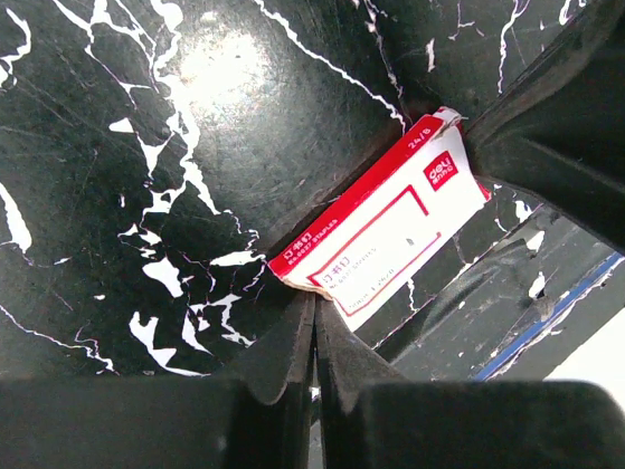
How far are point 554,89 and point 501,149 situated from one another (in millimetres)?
33

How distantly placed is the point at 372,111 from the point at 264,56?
1.44 inches

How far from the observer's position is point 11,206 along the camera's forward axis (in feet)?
0.32

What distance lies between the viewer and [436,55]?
130 millimetres

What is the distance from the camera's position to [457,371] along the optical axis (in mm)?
224

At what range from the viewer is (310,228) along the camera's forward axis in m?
0.13

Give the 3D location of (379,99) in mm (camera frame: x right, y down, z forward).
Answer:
(20, -39, 128)

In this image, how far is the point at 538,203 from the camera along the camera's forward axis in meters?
0.18

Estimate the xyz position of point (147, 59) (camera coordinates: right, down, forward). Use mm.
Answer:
(-36, -39, 98)

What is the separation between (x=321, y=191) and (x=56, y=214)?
0.231ft

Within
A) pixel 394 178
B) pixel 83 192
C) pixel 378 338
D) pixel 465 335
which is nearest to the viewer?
pixel 83 192

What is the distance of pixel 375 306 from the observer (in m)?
0.15

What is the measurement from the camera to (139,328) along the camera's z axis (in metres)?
0.13

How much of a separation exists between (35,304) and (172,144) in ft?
0.18

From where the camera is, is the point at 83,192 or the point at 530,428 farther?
the point at 83,192

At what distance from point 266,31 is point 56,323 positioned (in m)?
0.09

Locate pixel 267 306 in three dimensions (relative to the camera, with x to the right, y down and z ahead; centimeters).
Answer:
(-1.5, 2.4, 14.4)

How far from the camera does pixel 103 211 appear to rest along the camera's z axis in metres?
0.11

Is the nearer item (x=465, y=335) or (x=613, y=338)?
(x=465, y=335)

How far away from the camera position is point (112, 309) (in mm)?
120

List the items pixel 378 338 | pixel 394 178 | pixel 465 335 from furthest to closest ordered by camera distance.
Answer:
pixel 465 335, pixel 378 338, pixel 394 178

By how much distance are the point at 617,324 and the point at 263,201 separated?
11.04 inches

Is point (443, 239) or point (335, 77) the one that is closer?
point (335, 77)
